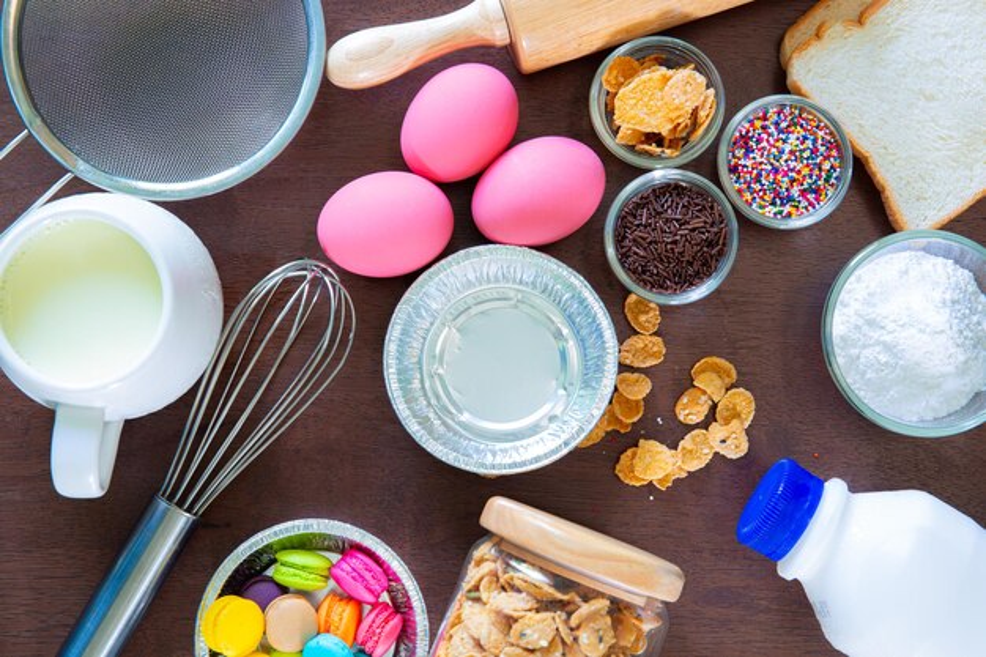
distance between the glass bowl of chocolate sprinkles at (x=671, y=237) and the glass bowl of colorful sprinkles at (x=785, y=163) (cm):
6.2
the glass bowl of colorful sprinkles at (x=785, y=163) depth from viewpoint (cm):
71.0
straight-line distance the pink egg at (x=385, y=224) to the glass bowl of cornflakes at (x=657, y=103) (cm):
13.1
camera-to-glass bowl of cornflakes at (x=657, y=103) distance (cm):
68.4
